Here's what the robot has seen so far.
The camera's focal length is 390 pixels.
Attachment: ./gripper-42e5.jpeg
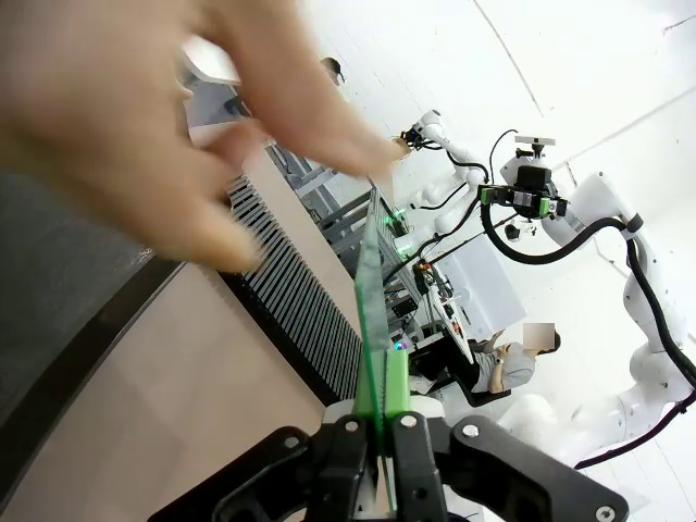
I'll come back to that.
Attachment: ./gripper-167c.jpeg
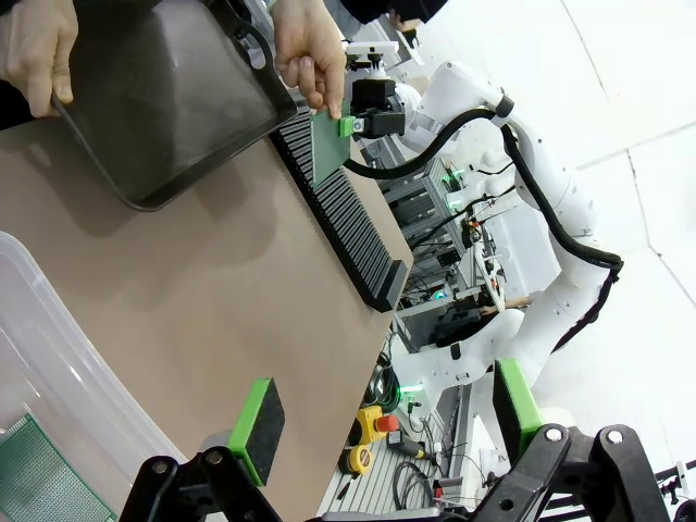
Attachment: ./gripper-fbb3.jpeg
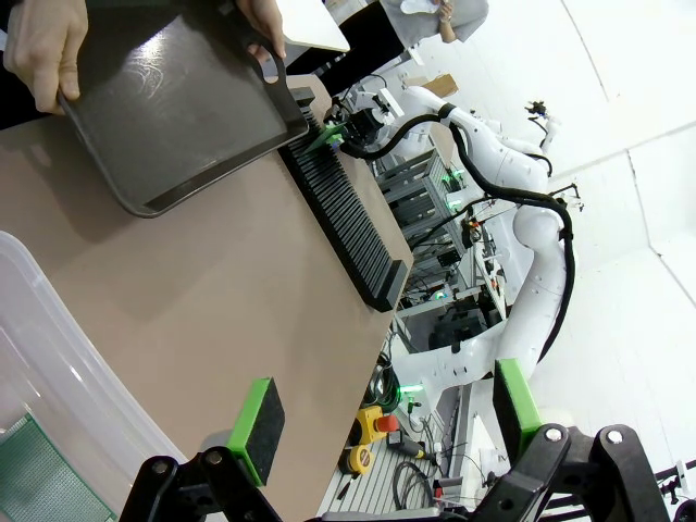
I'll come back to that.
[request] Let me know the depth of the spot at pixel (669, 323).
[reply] 275 centimeters
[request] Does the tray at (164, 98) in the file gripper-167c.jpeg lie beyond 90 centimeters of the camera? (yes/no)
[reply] No
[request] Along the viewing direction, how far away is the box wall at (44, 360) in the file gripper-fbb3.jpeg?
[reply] 24 centimeters
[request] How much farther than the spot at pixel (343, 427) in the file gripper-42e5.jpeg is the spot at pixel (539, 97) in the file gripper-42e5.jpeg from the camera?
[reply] 335 centimeters
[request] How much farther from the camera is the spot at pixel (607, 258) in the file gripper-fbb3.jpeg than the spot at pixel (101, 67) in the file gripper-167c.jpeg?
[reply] 371 centimeters
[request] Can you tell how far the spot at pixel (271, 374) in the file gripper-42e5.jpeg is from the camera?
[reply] 43 centimeters
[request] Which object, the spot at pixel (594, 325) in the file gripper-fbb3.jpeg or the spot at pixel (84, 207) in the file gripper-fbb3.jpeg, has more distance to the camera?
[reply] The spot at pixel (594, 325) in the file gripper-fbb3.jpeg
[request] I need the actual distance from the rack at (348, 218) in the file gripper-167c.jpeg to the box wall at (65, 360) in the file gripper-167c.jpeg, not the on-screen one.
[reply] 65 centimeters
